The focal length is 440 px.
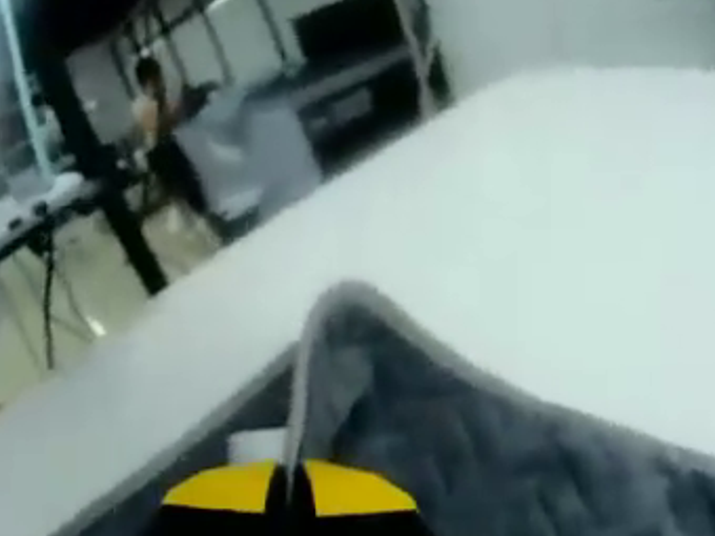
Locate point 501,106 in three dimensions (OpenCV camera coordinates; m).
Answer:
(0.226, -0.240, 0.622)

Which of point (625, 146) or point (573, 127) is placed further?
point (573, 127)

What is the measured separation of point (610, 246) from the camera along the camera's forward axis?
0.257m

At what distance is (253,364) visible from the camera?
257mm

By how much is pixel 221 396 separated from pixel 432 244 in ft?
0.590

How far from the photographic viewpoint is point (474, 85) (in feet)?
7.939

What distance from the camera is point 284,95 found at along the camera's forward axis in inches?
71.84

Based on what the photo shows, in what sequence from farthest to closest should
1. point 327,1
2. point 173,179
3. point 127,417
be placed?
point 327,1
point 173,179
point 127,417

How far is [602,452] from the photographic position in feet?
0.446

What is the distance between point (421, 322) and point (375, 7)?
2.683 m

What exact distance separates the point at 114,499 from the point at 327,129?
198.3 cm

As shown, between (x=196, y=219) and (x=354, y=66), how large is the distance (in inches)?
50.83

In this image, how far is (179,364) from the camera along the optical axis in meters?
0.274

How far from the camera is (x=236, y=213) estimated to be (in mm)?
2069

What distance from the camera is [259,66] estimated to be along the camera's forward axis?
3.887 m

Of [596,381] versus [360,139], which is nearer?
[596,381]

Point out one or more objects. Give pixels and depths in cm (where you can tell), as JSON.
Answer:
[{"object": "towel", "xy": [585, 513], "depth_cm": 12.0}, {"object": "person", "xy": [148, 114]}]

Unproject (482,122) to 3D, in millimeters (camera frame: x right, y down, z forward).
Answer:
(174, -191, 564)
